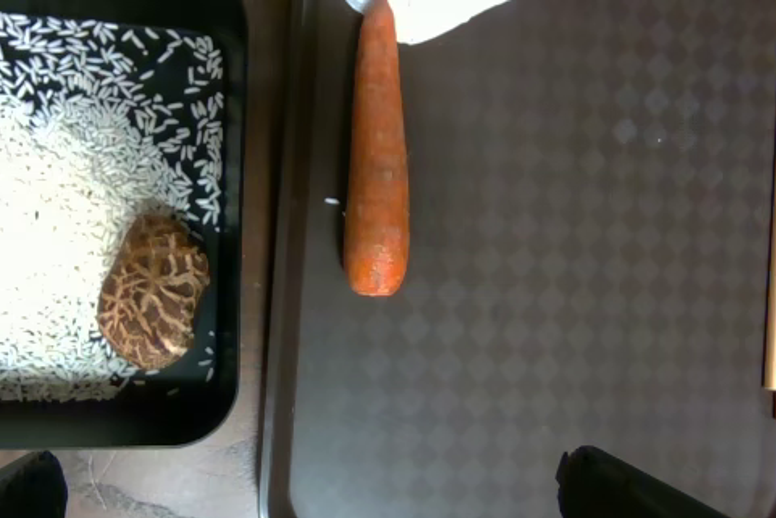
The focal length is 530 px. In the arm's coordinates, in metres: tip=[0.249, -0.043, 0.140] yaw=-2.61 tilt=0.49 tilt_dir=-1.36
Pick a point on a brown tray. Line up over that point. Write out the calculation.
Brown tray: at (565, 336)
Going straight down, the gripper lands at: (257, 366)
Error right in the picture ≈ 0.155 m
Error up in the picture ≈ 0.013 m
Picture right, in the arm's axes = (cos(yaw), sin(yaw)) = (cos(-2.61), sin(-2.61)) = (-0.862, -0.507)
Picture up, in the arm's axes = (-sin(yaw), cos(yaw)) = (0.507, -0.862)
Move = error right * picture right + error up * picture up = 0.155 * (-0.862, -0.507) + 0.013 * (0.507, -0.862) = (-0.127, -0.090) m
Goal = tip + move = (0.249, -0.043) + (-0.127, -0.090) = (0.122, -0.133) m
Length of the move = sqrt((-0.127)^2 + (-0.090)^2) = 0.156 m
Already lined up (within 0.02 m)? 0.156 >= 0.02, so no
